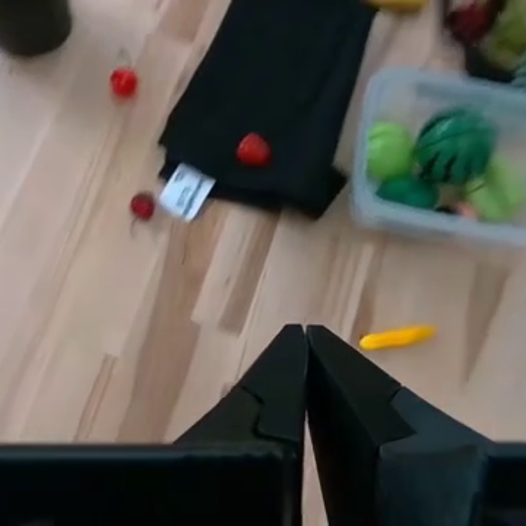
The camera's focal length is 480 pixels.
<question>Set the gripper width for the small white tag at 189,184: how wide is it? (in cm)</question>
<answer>3.7 cm.</answer>
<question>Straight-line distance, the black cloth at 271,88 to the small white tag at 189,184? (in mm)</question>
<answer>121 mm.</answer>
